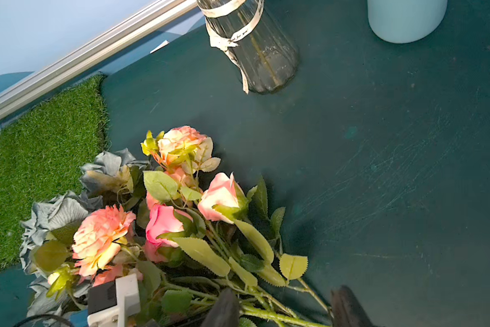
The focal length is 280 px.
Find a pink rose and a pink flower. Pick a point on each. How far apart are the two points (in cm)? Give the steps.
Pink rose: pixel (225, 195), depth: about 36.8 cm
Pink flower: pixel (107, 224), depth: about 33.0 cm
Difference across the image: about 13.4 cm
Depth difference = 36.8 - 33.0 = 3.8 cm
Straight-line distance = sqrt(difference across the image^2 + depth difference^2) = sqrt(13.4^2 + 3.8^2) = 13.9 cm
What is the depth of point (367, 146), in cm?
36.8
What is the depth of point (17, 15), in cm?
49.2
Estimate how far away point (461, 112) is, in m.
0.340
